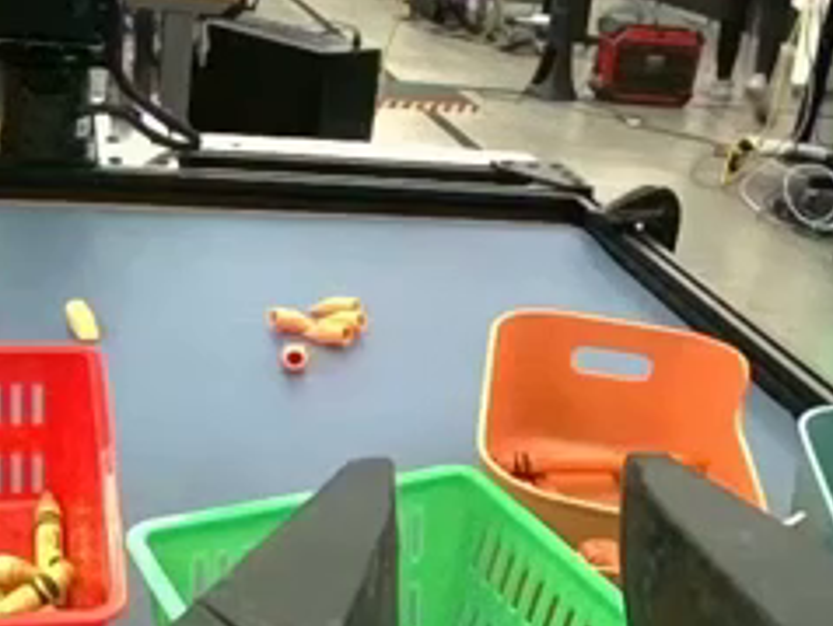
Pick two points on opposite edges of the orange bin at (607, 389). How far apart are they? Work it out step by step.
Real size ≈ 10.3 cm
Edge pixels: (482, 436), (739, 403)
Size in pixels = √((739 − 482)² + (436 − 403)²) = 259 px
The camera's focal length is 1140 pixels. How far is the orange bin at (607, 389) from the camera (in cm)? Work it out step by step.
Distance from the camera = focal length × real size ÷ size in pixels = 1140 × 10.3 ÷ 259 = 45.3 cm
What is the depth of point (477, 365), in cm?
56.6
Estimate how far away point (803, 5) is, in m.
4.625
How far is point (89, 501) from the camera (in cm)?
34.1
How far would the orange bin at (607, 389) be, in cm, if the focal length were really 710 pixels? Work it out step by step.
Distance from the camera = focal length × real size ÷ size in pixels = 710 × 10.3 ÷ 259 = 28.2 cm
